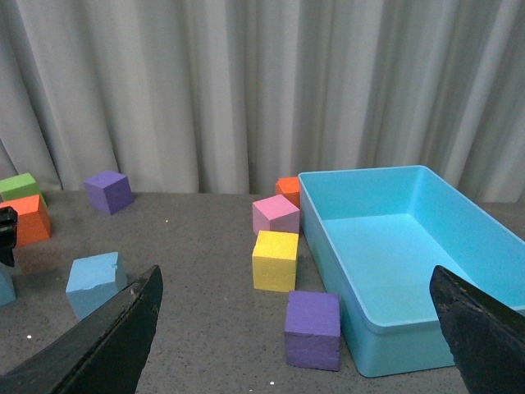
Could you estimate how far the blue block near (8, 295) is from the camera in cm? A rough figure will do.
45
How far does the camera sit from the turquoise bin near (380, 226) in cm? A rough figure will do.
60
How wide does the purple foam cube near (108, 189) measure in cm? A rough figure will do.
8
